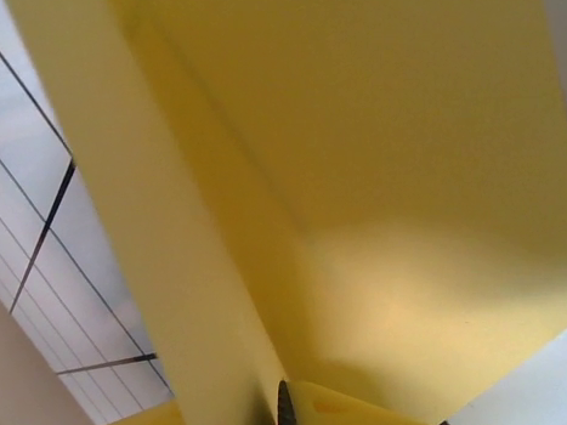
Measured from the camera, the spot at <43, 387> is 24 in away.
The estimated depth of the spot at <463, 402> from the camera is 5 in.
Taking depth into account, the spot at <429, 352> and the spot at <43, 148> are 7 in apart.
In the depth comparison of the spot at <71, 264> and the spot at <406, 35>, the closer one is the spot at <406, 35>.
The camera depth at the spot at <43, 148> is 9 in.
